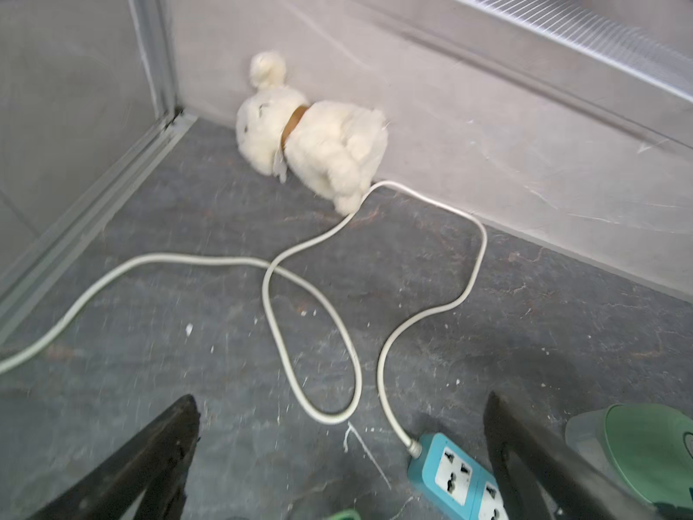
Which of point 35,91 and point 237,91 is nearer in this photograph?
point 35,91

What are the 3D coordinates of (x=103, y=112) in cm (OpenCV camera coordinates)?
(-35.2, -19.9, 40.6)

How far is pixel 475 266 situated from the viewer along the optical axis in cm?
48.5

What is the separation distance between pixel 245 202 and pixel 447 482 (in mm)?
404

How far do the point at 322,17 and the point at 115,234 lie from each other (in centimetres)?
38.3

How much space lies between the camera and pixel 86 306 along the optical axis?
30.8 cm

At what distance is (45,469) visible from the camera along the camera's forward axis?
0.243 meters

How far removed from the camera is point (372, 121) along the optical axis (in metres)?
0.411

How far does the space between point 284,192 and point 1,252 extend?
0.342 m

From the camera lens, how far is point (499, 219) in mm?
583

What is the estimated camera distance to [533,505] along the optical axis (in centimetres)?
8.0

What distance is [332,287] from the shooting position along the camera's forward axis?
0.400m

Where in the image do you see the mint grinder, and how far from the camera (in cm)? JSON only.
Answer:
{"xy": [665, 454], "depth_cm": 29.5}

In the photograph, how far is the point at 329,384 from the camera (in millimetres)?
338

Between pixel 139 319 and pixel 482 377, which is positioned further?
pixel 482 377

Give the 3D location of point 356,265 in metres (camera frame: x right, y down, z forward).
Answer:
(0.014, 0.006, 0.430)

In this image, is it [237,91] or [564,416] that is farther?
[237,91]

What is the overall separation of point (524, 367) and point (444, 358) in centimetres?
12.9
